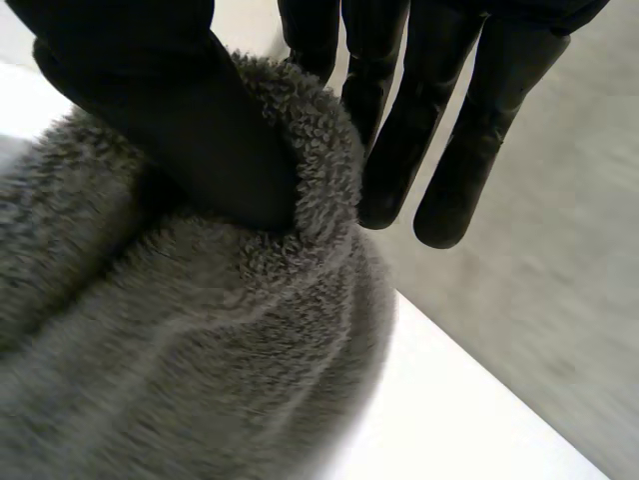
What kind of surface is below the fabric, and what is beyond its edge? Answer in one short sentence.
There is a plain white tabletop, with a greyish floor beyond its edge.
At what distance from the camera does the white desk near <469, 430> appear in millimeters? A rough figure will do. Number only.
429
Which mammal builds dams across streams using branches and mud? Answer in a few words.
The beaver
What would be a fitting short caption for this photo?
Robot hand gripping a grey towel
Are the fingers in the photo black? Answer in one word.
Yes
